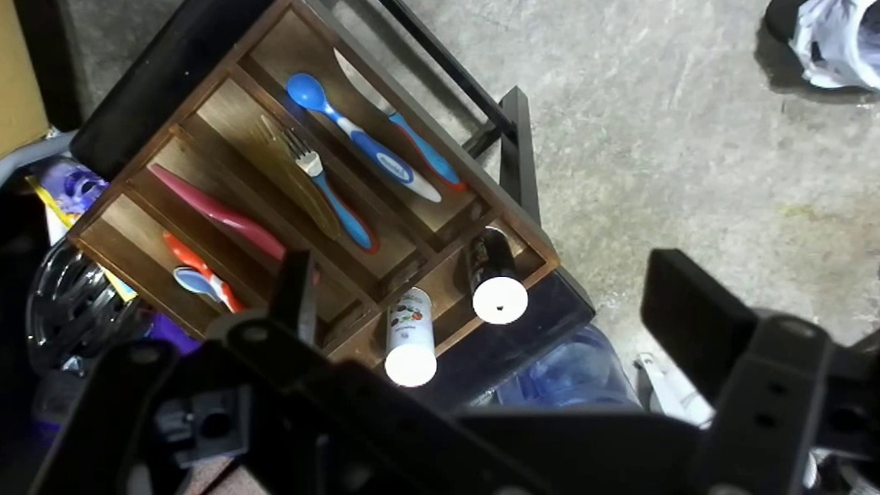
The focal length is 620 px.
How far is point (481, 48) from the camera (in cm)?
115.0
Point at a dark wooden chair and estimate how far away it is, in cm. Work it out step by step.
Position in the image: (173, 66)
Endpoints: (146, 46), (194, 89)
Apparent size = √((194 − 146)² + (89 − 46)²) = 64 px
Real size ≈ 5.0 cm
Distance from the camera = focal length × real size / apparent size = 620 × 5.0 / 64 = 48.4 cm
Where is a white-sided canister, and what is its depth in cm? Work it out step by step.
Position in the image: (409, 336)
Endpoints: (386, 337), (434, 337)
Apparent size = 434 − 386 = 48 px
Real size ≈ 3.9 cm
Distance from the camera = focal length × real size / apparent size = 620 × 3.9 / 48 = 50.4 cm
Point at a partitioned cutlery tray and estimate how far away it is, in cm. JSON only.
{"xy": [450, 290], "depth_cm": 55.2}
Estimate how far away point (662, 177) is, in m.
1.198
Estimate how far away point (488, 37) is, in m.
1.141
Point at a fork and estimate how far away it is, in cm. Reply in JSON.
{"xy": [344, 212], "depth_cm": 52.4}
